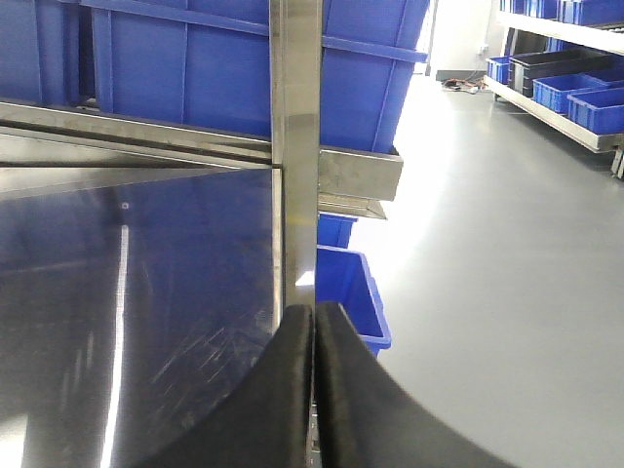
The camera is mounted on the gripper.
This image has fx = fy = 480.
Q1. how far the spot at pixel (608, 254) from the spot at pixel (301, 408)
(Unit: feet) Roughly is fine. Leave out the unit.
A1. 8

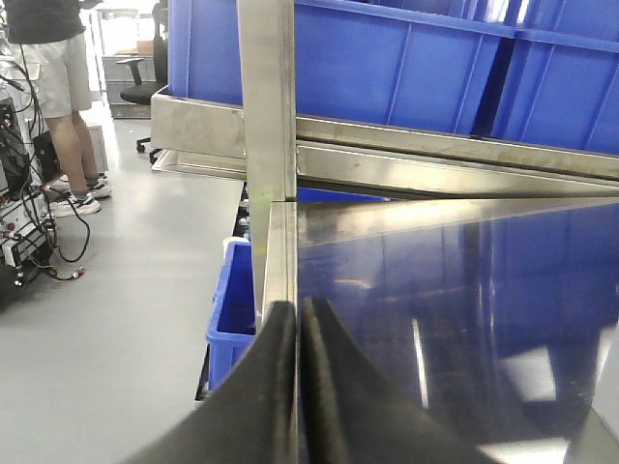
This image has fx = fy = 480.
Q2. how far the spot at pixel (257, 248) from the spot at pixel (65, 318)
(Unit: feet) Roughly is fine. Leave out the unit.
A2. 5

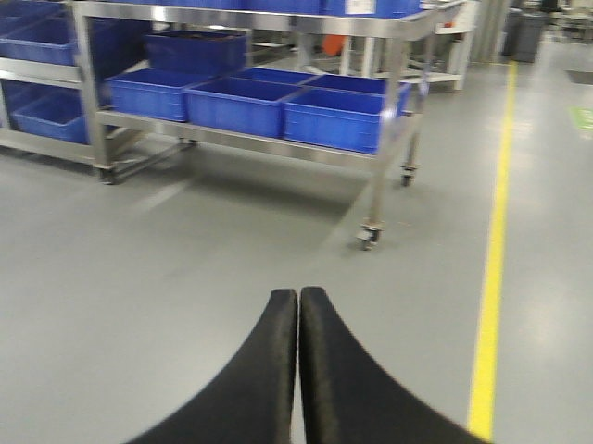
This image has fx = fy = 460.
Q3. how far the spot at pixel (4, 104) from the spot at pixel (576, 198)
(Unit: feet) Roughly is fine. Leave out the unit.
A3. 11

